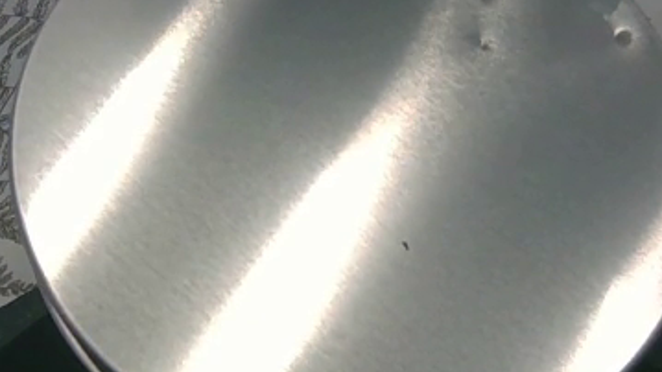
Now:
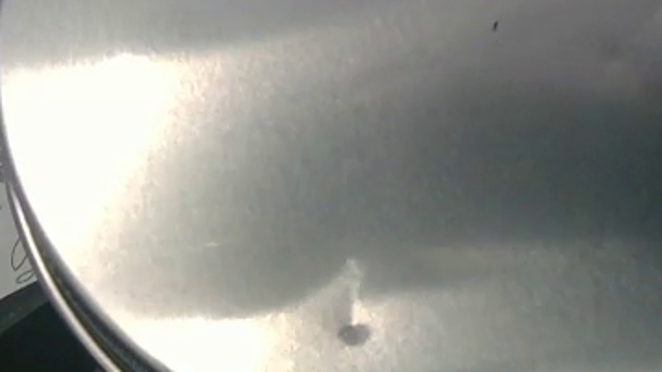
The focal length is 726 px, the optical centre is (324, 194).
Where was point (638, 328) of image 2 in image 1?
moved
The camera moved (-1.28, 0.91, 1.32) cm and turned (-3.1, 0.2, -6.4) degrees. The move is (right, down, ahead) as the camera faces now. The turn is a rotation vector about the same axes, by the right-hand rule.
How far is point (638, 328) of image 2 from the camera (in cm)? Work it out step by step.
In image 1: it moved, so can't triangulate
Estimated depth ≈ 6.1 cm
